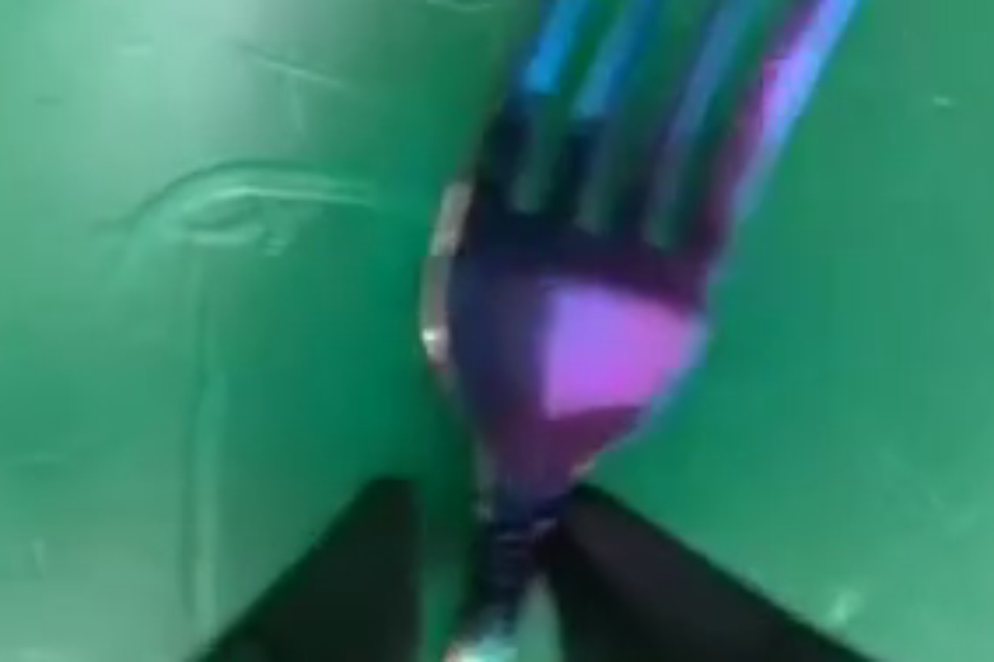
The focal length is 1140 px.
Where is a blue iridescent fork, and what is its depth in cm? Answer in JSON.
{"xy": [568, 267], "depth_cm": 8.7}
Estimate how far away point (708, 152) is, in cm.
8.7
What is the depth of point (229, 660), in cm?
7.0
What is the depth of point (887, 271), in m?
0.09
